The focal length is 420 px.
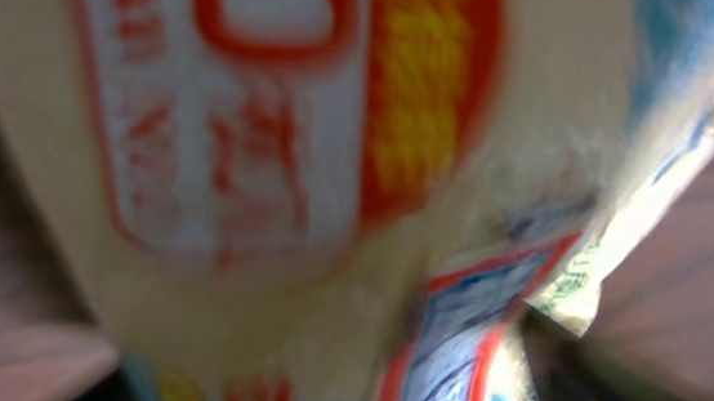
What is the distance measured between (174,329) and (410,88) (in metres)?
0.064

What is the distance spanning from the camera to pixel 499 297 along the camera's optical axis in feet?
0.335

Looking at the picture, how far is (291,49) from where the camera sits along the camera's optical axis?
0.223 feet

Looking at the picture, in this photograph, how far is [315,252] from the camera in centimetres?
8.1

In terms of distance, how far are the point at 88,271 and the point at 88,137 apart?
2.8 centimetres

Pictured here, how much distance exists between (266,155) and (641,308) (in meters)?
0.149

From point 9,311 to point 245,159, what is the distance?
0.058m

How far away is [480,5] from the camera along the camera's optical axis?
0.246 feet

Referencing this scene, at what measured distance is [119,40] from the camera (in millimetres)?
61

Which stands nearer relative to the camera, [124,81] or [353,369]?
[124,81]

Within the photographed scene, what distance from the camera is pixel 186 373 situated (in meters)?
0.082

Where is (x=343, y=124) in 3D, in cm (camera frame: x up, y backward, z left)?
(1.4, -7.5, 0.2)

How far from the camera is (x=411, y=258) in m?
0.089

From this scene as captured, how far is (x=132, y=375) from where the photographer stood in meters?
0.067

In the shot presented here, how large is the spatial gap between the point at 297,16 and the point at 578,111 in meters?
0.070

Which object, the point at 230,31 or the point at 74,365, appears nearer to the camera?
the point at 230,31

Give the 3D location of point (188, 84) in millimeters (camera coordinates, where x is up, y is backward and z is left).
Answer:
(19, -66, 27)

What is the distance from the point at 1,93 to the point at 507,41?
0.284 ft

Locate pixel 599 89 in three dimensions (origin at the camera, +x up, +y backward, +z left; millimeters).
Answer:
(26, -99, -57)

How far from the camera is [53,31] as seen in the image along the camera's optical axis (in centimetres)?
5.9
